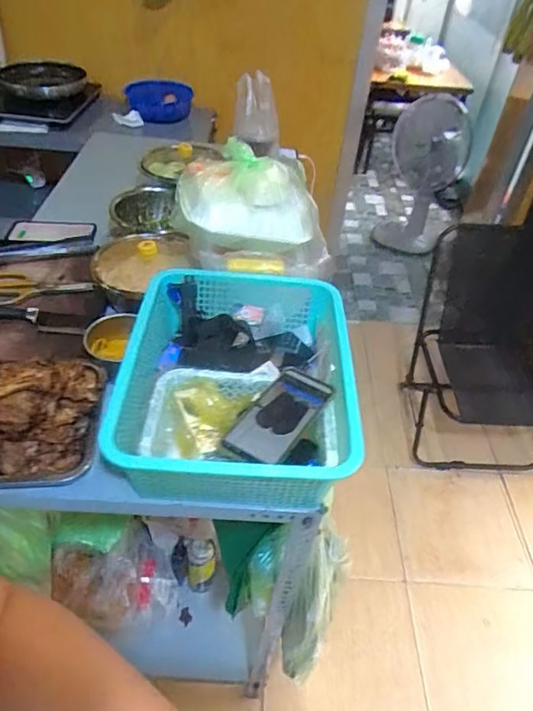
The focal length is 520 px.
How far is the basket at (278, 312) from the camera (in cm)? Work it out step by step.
Edges: (99, 431), (363, 431)
True size ≈ 37.5 cm
Size in the image = 363 - 99 = 264 px
Distance from the camera = focal length × true size / size in the image = 520 × 37.5 / 264 = 73.9 cm
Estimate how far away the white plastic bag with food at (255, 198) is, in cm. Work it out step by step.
Edges: (184, 170), (317, 229)
True size ≈ 25.4 cm
Size in the image = √((317 - 184)² + (229 - 170)²) = 145 px
Distance from the camera = focal length × true size / size in the image = 520 × 25.4 / 145 = 91.1 cm
